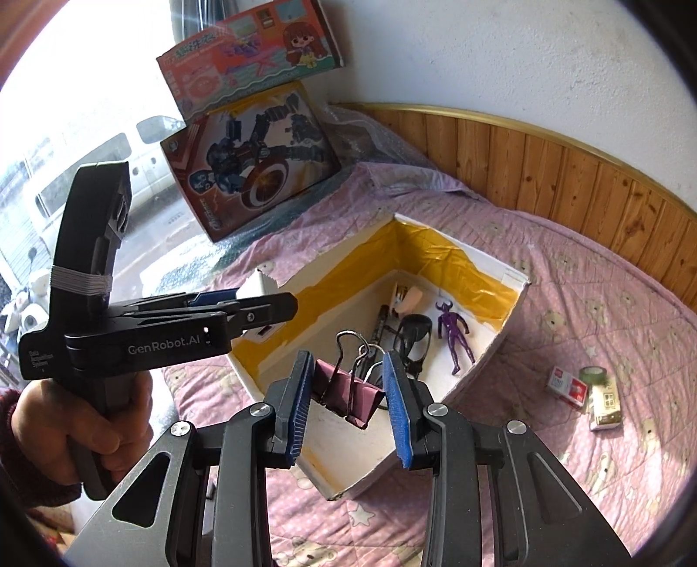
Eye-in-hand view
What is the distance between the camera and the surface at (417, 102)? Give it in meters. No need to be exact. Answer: Looks like 0.58 m.
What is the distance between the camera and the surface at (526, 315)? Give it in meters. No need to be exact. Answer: Looks like 0.36 m.
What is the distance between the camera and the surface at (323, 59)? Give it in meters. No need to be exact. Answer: Looks like 0.58 m.
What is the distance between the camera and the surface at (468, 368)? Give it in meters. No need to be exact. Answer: Looks like 0.32 m.
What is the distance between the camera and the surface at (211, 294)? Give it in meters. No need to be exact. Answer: Looks like 0.19 m.
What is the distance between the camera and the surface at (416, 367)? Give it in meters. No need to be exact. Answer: Looks like 0.33 m.
